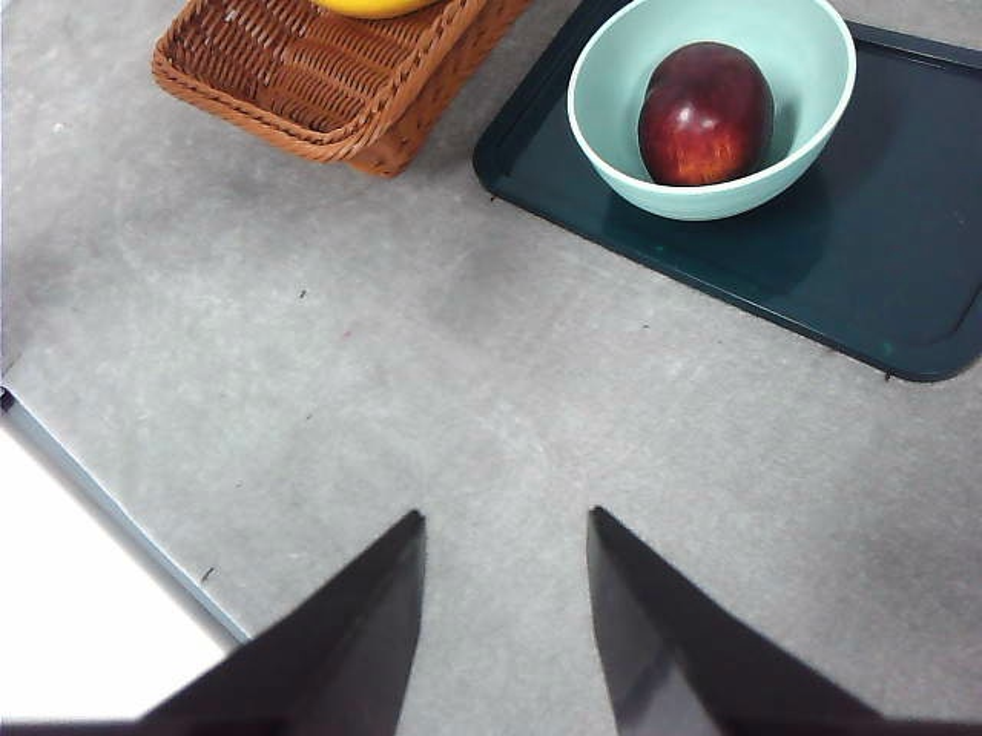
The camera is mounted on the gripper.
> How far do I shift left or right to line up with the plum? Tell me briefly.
Looks like 8.5 cm right.
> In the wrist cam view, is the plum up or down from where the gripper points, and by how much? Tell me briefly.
Shift 6.5 cm up to line up.
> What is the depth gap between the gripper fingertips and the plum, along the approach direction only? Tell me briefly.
20.8 cm forward.
